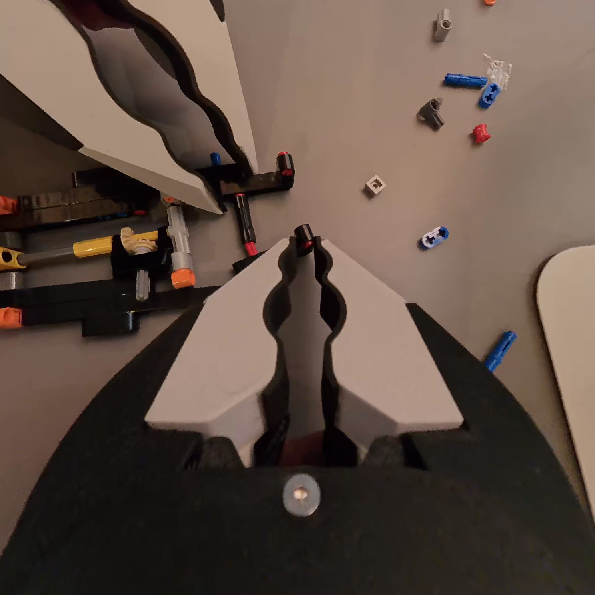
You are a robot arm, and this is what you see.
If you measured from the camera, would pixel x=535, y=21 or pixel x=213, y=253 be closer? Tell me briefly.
Pixel x=213, y=253.
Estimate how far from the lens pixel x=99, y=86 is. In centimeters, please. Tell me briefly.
Looks like 10.0 centimeters.
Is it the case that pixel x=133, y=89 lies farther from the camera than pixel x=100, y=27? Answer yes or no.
yes
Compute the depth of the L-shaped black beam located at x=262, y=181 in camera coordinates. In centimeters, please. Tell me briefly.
About 16.0 centimeters.
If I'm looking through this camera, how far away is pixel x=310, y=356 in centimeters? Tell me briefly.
Depth: 15.8 centimeters.
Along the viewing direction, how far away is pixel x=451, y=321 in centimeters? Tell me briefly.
About 16.3 centimeters from the camera.
